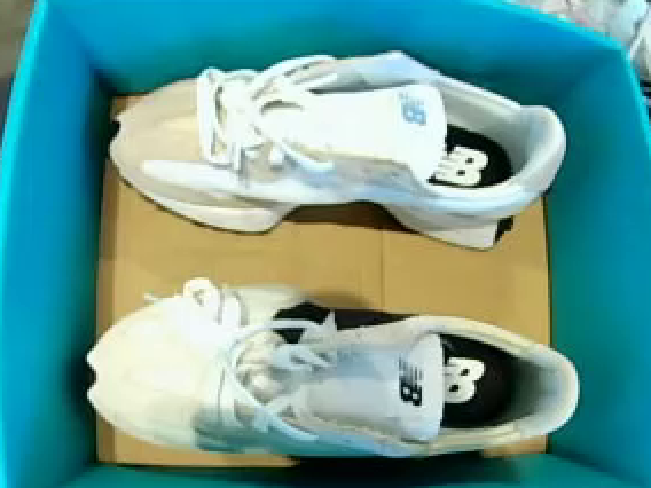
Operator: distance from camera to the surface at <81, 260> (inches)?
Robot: Roughly 11.3 in
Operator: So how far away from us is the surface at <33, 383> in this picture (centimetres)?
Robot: Roughly 20.6 cm
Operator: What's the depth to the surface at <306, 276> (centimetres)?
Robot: Roughly 34.3 cm
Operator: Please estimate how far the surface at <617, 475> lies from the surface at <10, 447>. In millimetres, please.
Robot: Roughly 360 mm
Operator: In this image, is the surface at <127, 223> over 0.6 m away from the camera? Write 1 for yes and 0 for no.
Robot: 0
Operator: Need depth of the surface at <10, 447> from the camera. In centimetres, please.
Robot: Roughly 17.3 cm
